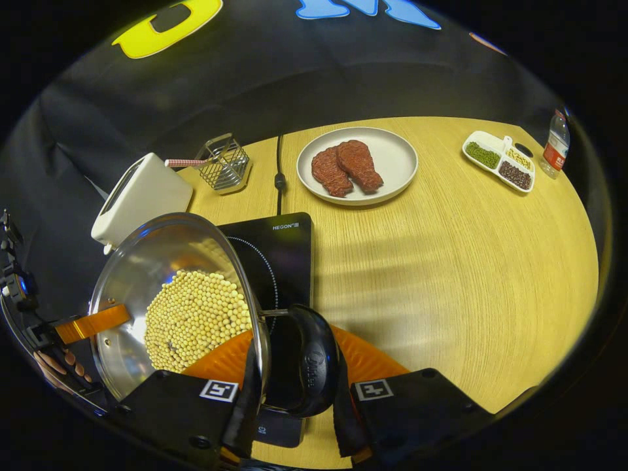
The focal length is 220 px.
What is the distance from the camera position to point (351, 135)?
374 millimetres

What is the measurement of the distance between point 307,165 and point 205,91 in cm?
35.0

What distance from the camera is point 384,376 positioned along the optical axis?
0.070 meters

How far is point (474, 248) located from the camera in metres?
0.220

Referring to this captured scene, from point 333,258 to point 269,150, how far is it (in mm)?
335

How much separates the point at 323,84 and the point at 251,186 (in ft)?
1.034

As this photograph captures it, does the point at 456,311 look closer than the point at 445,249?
Yes

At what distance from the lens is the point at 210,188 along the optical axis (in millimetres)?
423

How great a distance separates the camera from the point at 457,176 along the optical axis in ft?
0.928

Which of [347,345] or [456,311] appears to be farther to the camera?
[456,311]

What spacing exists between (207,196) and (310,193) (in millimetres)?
236

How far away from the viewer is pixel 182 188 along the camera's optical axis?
1.272 feet

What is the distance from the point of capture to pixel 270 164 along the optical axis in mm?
410

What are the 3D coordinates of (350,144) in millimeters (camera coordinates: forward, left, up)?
(342, -69, 185)

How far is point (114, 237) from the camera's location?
0.231 metres

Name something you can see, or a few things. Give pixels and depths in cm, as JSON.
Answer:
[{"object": "tabletop", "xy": [450, 261], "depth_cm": 22.4}]

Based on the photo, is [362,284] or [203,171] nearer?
[362,284]

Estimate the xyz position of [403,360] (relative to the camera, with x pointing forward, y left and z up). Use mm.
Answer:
(181, -105, -157)
